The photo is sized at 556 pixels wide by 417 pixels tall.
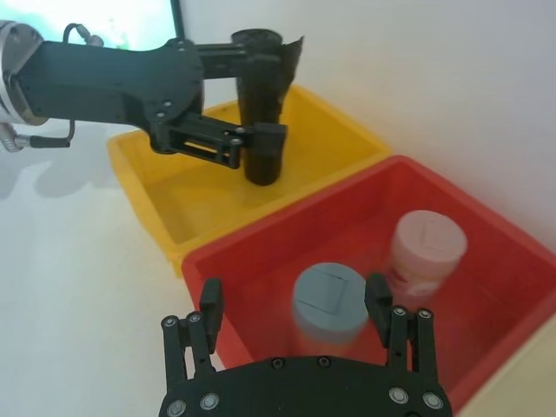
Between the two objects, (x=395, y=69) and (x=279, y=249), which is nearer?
(x=279, y=249)

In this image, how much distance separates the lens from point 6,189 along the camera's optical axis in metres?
0.400

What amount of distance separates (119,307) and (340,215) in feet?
0.712

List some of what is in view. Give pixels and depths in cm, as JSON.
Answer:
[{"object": "wrists", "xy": [261, 104], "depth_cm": 32.9}, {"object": "grey-lidded container", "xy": [328, 300], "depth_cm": 21.5}]

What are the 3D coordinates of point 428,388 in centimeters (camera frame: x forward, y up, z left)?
(9.9, -5.3, -4.4)

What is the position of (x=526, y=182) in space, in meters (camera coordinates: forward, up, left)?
(0.300, 0.022, -0.219)

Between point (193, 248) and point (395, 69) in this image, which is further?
point (395, 69)

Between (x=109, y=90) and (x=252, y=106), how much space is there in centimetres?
15.9

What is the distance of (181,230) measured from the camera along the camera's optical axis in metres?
0.359

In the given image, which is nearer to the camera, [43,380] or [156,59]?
[156,59]

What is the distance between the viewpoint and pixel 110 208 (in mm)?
381

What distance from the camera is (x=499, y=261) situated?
0.288 meters

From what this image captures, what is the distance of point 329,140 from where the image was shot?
410mm

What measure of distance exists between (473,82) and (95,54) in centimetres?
30.2

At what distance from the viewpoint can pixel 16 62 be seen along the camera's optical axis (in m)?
0.186

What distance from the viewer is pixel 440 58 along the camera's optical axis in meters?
0.321

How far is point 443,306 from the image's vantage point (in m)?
0.302

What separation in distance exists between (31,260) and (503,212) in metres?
0.461
